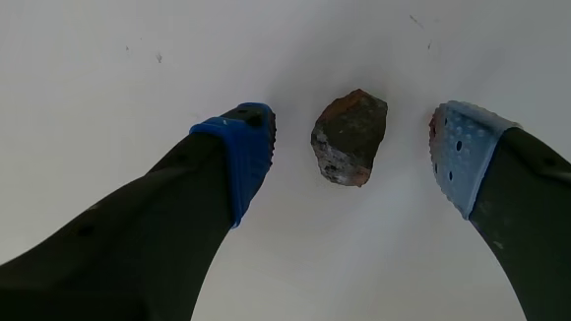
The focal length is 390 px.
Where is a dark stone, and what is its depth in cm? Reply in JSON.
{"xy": [349, 137], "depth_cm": 10.6}
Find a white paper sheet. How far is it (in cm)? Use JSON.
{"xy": [295, 3], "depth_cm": 11.1}
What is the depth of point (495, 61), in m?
0.114
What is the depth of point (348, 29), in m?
0.112
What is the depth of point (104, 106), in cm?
12.1
